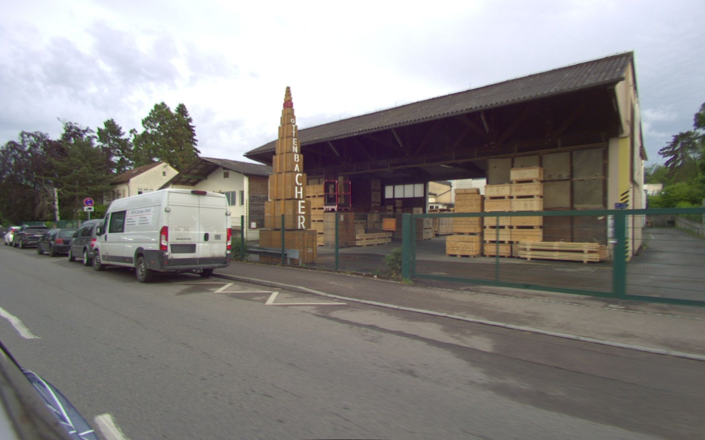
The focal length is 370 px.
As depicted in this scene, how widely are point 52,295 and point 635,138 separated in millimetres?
18143

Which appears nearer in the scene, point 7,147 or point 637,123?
point 637,123

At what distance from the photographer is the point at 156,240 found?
31.0ft

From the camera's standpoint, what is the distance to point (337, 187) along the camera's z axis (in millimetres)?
19966

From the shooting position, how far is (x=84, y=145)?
1859 inches

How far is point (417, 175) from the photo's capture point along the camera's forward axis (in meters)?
29.5

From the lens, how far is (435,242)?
74.3 ft

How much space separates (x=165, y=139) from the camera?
6530 centimetres

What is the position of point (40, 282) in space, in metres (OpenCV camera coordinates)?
(-7.93, 1.62, 9.49)

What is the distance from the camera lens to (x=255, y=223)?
13.6m

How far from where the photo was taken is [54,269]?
12.6 metres

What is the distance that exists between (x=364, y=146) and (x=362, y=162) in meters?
0.96

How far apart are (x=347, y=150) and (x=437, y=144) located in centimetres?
569

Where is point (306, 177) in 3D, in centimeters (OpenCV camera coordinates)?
(-153, -153, 1384)

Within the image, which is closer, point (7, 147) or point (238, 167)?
point (238, 167)

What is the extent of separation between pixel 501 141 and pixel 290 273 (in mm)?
10727

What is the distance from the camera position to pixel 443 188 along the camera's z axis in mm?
47488

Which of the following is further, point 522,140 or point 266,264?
point 522,140

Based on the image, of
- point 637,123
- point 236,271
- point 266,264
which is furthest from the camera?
point 637,123

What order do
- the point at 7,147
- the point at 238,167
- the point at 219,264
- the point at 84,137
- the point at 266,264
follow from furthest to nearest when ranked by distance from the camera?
the point at 84,137 > the point at 7,147 > the point at 238,167 > the point at 266,264 > the point at 219,264

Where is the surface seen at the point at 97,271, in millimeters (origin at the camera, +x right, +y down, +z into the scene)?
(-8349, 1703, 12242)

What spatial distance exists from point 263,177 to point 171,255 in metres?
18.8

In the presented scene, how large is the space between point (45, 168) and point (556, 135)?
57.1m
